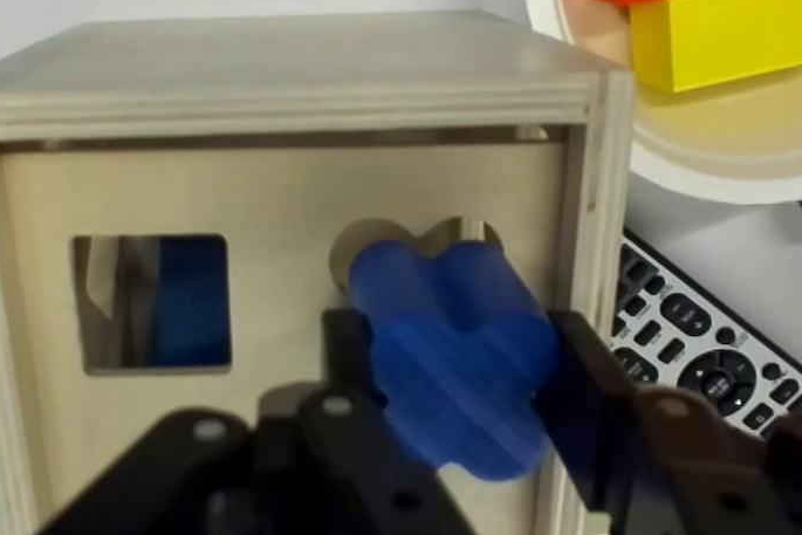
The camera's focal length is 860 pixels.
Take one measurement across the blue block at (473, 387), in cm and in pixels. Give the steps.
Real size ≈ 4.8 cm
Endpoints: (435, 254), (501, 480)
Size in pixels = √((501 − 435)² + (480 − 254)²) = 235 px
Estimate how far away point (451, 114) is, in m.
0.17
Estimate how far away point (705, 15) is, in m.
0.26
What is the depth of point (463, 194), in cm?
18.2
